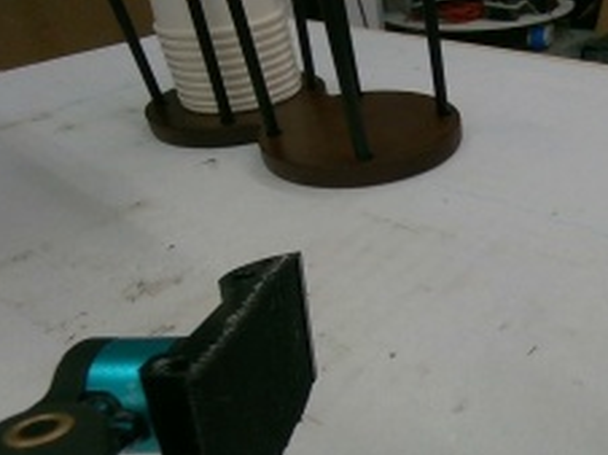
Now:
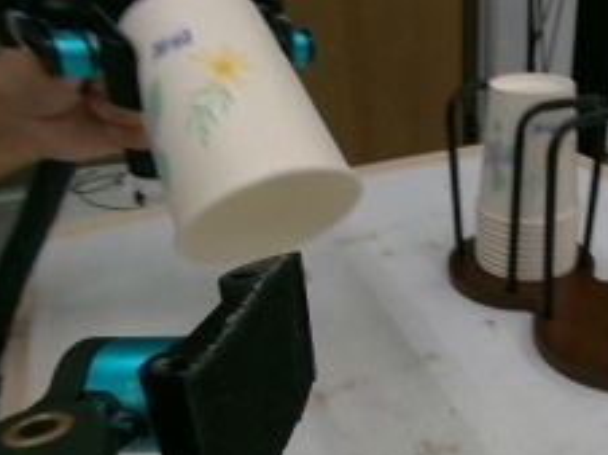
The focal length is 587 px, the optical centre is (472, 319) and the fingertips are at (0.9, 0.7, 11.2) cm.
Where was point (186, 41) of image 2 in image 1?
out of view
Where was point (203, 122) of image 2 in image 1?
out of view
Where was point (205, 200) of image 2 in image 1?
out of view
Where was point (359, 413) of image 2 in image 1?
[39, 279]
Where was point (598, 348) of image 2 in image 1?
[335, 147]
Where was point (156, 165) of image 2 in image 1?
out of view
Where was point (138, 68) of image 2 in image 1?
out of view
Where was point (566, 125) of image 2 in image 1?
out of view
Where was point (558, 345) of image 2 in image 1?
[290, 156]
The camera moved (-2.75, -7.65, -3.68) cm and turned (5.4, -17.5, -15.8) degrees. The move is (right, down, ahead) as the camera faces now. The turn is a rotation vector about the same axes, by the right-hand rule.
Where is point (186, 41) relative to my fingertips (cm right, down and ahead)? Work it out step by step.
Same point in image 1: out of view, so can't triangulate
Depth by eye ≈ 18.7 cm
Right of the camera = (x - centre x) · depth / focal length = (186 - 472) · 18.7 / 587 = -9.1 cm
Down from the camera = (y - centre y) · depth / focal length = (41 - 319) · 18.7 / 587 = -8.9 cm
From the fingertips = (right, down, depth) - fingertips = (-9.1, -8.9, 18.7) - (0.9, 0.7, 11.2) = (-10.0, -9.6, 7.5) cm
If I closed now, would that point be between the fingertips? no
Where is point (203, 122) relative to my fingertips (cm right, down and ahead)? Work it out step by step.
Same point in image 1: out of view, so can't triangulate
Depth by eye ≈ 18.2 cm
Right of the camera = (x - centre x) · depth / focal length = (203 - 472) · 18.2 / 587 = -8.3 cm
Down from the camera = (y - centre y) · depth / focal length = (122 - 319) · 18.2 / 587 = -6.1 cm
From the fingertips = (right, down, depth) - fingertips = (-8.3, -6.1, 18.2) - (0.9, 0.7, 11.2) = (-9.2, -6.8, 7.0) cm
If I closed now, would that point be between the fingertips? no
